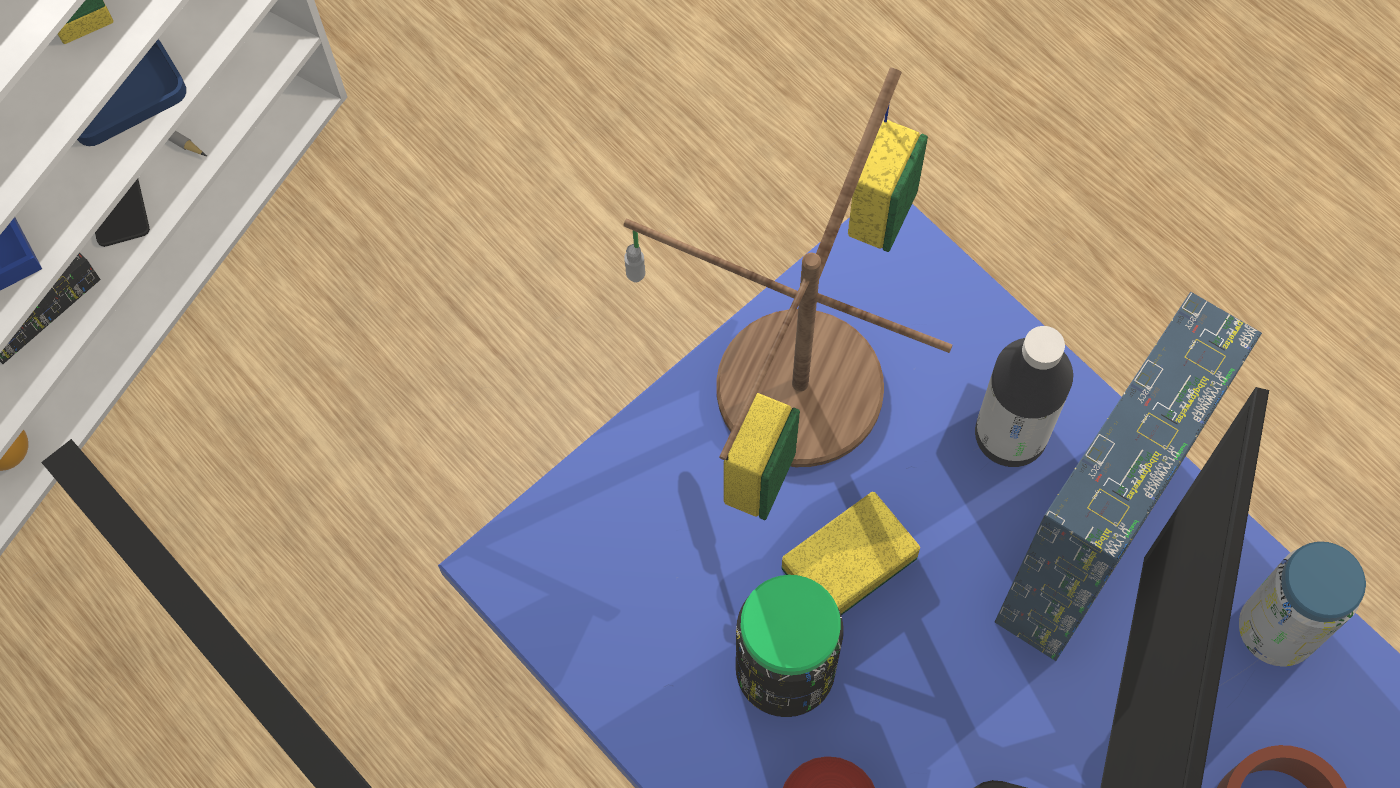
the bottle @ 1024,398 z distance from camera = 1.51 m
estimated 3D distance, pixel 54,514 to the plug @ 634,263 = 1.34 m
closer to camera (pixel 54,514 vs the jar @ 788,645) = the jar @ 788,645
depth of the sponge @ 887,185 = 1.50 m
